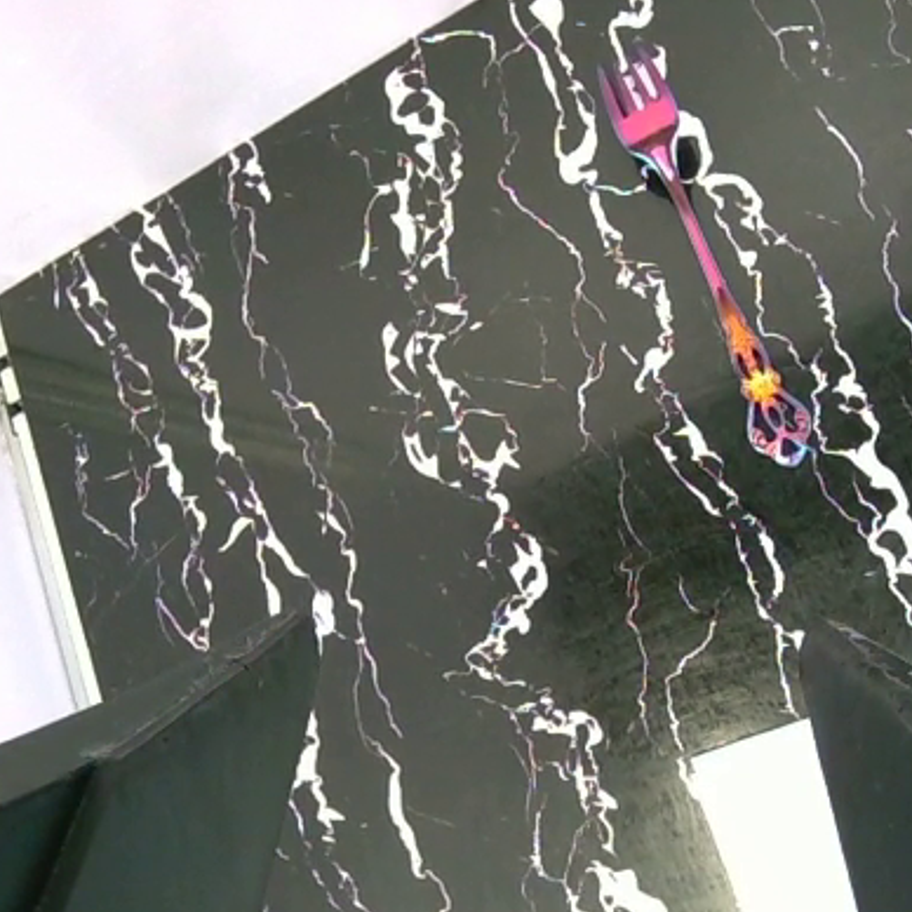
Operator: How far left or right of the fingertips is the fork at (x=638, y=92)?
Robot: 1 inch to the right
Operator: What forward distance along the gripper's axis separates the fingertips from the fork at (x=638, y=92)?
Robot: About 12 inches
